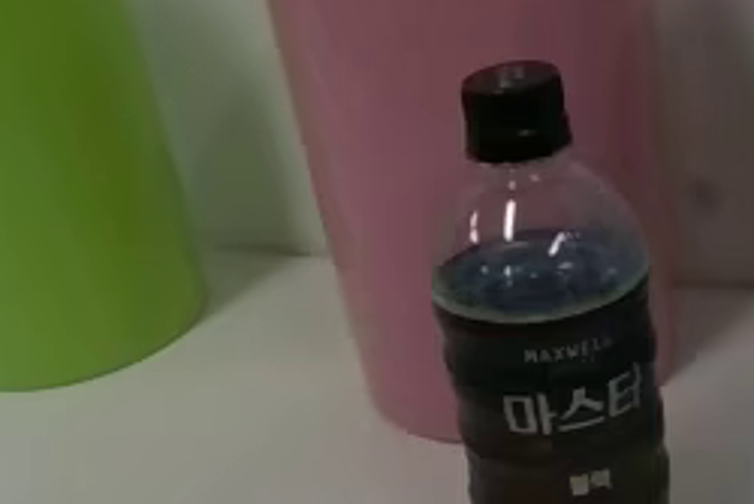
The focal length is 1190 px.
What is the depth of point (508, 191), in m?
0.351
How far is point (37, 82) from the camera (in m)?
0.565
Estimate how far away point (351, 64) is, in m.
0.440
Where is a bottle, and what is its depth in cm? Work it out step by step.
Location: (550, 351)
Edges: (440, 353), (653, 331)
Apparent size = sqrt((653 - 440)^2 + (353 - 331)^2) = 214 px
Real size ≈ 6.6 cm
Depth = focal length * real size / apparent size = 1190 * 6.6 / 214 = 36.7 cm
